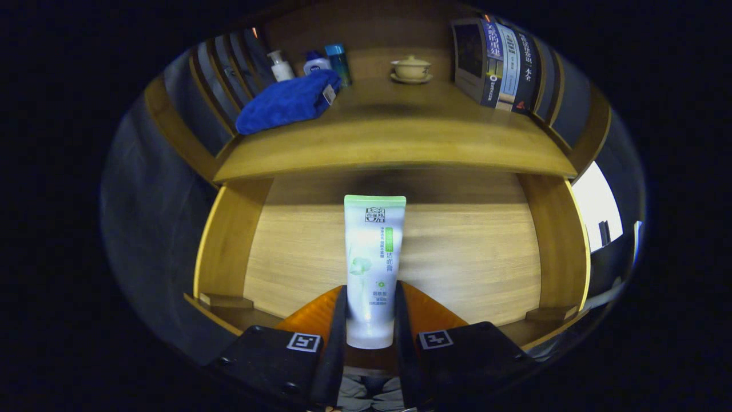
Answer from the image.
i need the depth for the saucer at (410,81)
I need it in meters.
0.301 m.
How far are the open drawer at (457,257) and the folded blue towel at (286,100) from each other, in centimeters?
Around 37.3 cm.
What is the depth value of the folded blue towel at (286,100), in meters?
0.224 m, roughly.
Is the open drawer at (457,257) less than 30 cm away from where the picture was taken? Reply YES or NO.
YES
